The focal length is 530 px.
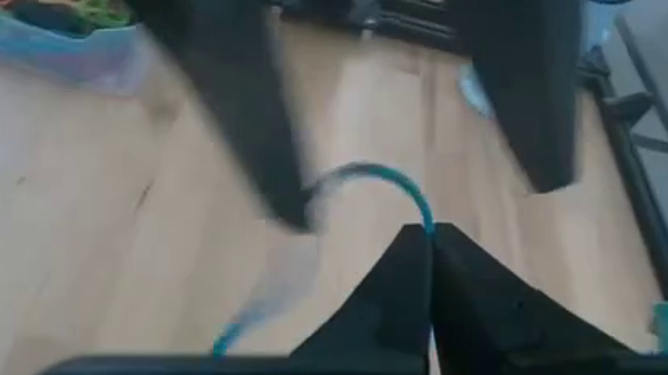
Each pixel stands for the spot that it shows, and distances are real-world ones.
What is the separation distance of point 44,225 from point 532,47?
0.380m

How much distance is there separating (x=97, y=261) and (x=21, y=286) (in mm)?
48

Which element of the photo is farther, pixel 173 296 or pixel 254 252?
pixel 254 252

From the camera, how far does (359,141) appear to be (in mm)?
517

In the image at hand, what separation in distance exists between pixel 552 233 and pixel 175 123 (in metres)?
0.370

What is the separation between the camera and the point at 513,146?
126 millimetres

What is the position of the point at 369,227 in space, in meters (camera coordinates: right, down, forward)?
(0.032, 0.034, 0.460)

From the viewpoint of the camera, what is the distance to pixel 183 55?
9.7 centimetres

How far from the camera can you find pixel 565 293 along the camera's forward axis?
0.466 metres

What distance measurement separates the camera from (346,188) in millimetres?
479

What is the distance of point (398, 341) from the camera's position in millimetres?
63

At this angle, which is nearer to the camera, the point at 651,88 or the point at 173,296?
the point at 173,296

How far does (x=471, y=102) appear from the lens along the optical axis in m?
0.591

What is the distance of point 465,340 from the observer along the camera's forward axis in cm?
7.4

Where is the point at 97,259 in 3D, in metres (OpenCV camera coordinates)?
(-0.168, 0.051, 0.387)

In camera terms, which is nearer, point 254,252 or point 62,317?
point 62,317

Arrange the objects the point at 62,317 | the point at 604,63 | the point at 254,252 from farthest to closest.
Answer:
the point at 604,63, the point at 254,252, the point at 62,317

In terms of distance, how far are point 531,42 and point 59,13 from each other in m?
0.457

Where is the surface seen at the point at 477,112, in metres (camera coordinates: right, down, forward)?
(0.164, -0.086, 0.590)

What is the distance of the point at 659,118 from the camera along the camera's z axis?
84.44 inches

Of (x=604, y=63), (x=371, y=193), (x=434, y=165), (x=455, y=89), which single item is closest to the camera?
(x=371, y=193)

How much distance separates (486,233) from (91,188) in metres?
0.339

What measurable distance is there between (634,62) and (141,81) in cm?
253.1
